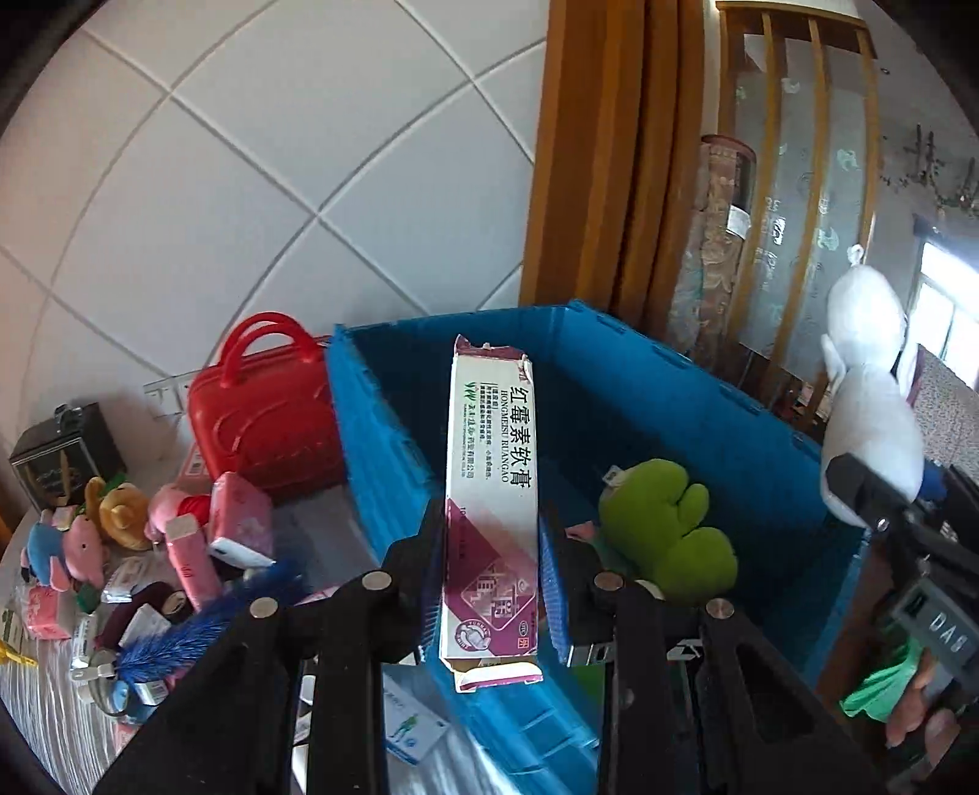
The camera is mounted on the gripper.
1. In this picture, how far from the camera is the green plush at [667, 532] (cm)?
approximately 38 cm
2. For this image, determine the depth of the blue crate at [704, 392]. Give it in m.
approximately 0.42 m
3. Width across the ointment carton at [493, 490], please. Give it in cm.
approximately 3 cm
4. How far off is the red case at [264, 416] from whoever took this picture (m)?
approximately 0.46 m
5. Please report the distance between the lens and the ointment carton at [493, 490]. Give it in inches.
approximately 4 in
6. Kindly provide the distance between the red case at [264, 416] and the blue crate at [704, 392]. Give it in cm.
approximately 59 cm
